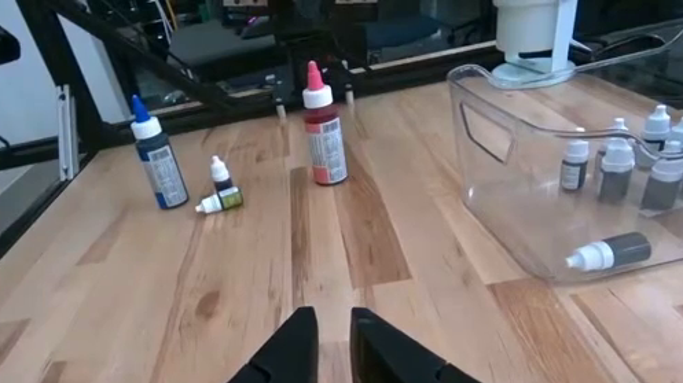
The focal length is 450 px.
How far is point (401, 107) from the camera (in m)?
0.622
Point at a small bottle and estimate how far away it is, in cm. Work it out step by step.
Location: (619, 251)
Endpoints: (566, 263), (649, 243)
Span in the image = √((649 - 566)² + (263 - 243)²) = 85 px
Actual span ≈ 5.2 cm
Distance = focal length × actual span / span in the image = 450 × 5.2 / 85 = 27.5 cm
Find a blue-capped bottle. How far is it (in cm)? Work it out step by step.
Location: (151, 139)
Endpoints: (134, 97), (176, 206)
Span in the image = √((176 - 134)² + (206 - 97)²) = 117 px
Actual span ≈ 11.9 cm
Distance = focal length × actual span / span in the image = 450 × 11.9 / 117 = 45.8 cm
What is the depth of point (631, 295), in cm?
26.6
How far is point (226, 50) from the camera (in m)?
0.989
